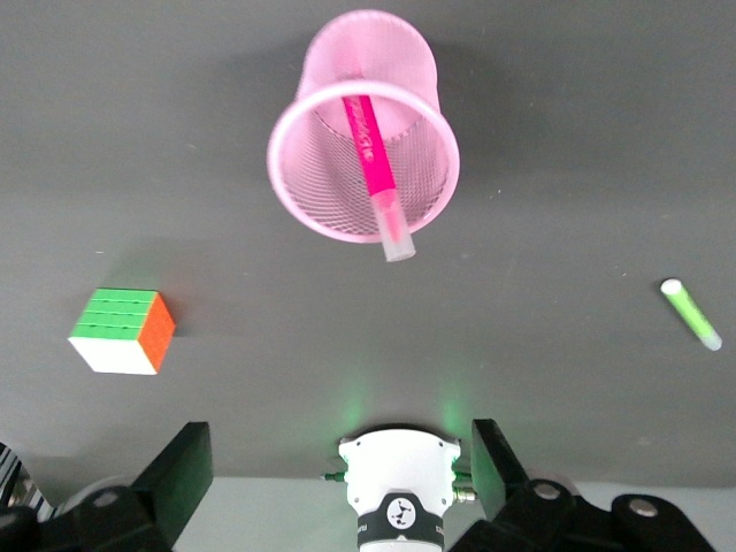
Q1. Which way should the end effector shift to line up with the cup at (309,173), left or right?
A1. Left

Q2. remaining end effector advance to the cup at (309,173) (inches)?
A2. 4.0in

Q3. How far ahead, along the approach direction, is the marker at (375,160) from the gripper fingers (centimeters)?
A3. 7.4cm

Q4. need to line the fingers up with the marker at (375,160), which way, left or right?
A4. Right

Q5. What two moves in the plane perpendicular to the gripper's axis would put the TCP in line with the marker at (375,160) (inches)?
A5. Right 0.5in / up 4.6in

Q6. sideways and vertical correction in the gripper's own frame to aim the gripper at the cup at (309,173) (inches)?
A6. Left 1.0in / up 4.6in

